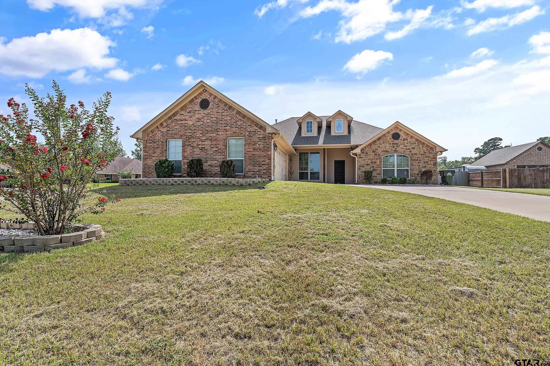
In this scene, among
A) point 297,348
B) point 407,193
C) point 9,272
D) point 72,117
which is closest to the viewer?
point 297,348

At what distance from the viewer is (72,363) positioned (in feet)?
7.34

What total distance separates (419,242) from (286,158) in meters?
15.2

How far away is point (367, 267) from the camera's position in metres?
3.64

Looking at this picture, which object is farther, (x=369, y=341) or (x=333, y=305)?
(x=333, y=305)

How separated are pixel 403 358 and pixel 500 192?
13.0 m

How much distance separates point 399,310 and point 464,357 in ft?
2.11

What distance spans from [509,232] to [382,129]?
60.0ft

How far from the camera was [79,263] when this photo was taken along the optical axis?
3.89 metres

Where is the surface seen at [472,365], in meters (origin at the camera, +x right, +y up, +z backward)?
(1.59, -1.47, -2.16)

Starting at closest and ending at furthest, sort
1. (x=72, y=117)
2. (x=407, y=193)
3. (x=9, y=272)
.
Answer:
1. (x=9, y=272)
2. (x=72, y=117)
3. (x=407, y=193)

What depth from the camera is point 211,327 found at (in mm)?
2609

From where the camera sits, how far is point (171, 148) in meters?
14.4

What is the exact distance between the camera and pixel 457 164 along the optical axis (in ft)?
208

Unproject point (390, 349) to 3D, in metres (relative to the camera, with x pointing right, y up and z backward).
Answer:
(1.00, -1.43, -2.32)

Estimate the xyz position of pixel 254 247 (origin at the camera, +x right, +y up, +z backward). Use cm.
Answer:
(-33, -103, -432)

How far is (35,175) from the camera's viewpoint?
468 cm

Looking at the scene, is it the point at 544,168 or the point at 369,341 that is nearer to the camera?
the point at 369,341

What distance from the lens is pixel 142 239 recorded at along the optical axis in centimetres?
479

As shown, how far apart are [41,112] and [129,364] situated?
4.73m

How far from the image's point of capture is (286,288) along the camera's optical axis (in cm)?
321

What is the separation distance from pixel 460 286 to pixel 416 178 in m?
17.4

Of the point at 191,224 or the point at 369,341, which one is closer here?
the point at 369,341
